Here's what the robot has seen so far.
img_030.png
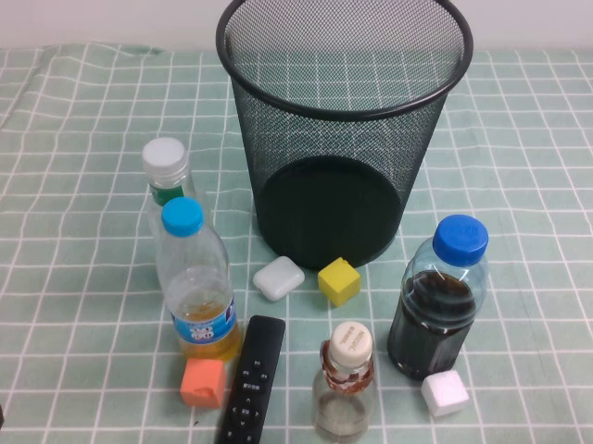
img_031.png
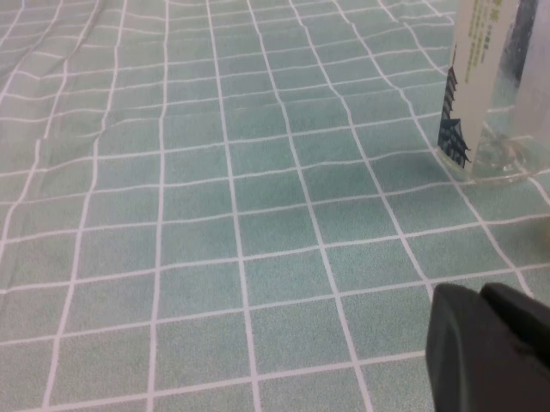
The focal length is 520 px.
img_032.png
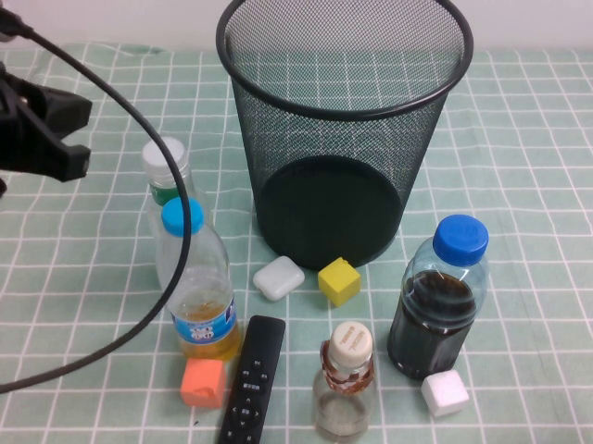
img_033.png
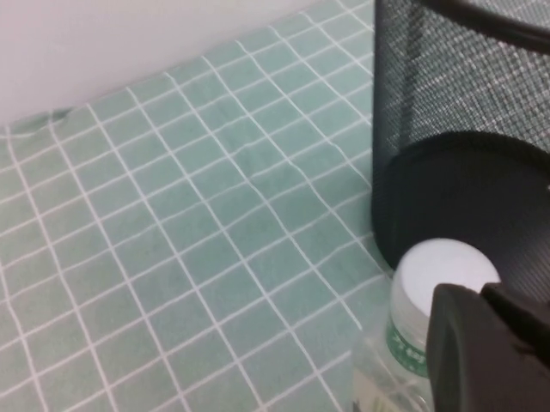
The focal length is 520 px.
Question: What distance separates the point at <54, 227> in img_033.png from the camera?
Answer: Approx. 511 millimetres.

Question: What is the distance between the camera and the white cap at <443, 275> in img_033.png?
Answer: Approx. 210 millimetres.

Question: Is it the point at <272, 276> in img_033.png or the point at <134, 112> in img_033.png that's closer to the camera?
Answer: The point at <272, 276> in img_033.png.

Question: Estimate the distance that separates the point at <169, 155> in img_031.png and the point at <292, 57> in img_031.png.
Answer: Approx. 187 millimetres.

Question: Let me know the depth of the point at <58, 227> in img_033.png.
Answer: Approx. 510 millimetres.

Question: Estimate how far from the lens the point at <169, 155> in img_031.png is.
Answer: Approx. 387 millimetres.

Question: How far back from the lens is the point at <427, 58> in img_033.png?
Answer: Approx. 271 millimetres.

